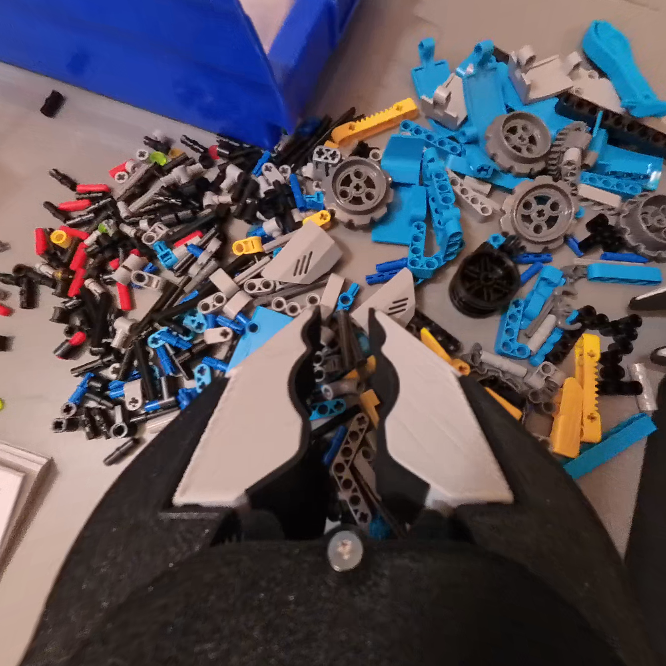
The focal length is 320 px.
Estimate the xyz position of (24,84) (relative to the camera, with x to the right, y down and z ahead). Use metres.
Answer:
(-0.191, -0.154, 0.216)

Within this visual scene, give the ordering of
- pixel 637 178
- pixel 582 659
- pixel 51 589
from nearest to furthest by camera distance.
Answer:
pixel 582 659 → pixel 51 589 → pixel 637 178

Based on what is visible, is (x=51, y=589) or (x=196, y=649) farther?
(x=51, y=589)

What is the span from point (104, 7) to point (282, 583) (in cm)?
21.7

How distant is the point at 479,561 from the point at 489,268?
0.144 meters

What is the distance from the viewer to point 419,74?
20.5 cm

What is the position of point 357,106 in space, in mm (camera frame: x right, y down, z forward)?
(16, -143, 208)

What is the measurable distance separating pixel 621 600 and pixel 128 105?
11.77 inches

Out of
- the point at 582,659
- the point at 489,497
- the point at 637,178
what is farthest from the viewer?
the point at 637,178

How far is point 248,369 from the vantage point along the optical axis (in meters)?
0.098

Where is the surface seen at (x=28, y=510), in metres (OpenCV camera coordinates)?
(-0.143, 0.085, 0.158)

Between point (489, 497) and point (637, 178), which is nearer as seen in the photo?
point (489, 497)

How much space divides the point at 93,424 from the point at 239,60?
7.00 inches

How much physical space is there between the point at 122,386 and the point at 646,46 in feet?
1.280

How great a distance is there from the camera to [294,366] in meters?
0.098

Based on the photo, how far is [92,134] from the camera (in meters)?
0.207

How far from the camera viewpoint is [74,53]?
0.601ft

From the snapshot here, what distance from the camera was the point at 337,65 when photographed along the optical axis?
21.5cm

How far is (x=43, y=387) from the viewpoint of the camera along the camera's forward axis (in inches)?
6.75

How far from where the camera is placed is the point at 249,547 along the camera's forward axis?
52mm

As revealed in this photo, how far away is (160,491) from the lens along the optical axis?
65mm

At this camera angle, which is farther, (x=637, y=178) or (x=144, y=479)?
(x=637, y=178)

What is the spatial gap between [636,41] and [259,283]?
30.3 cm
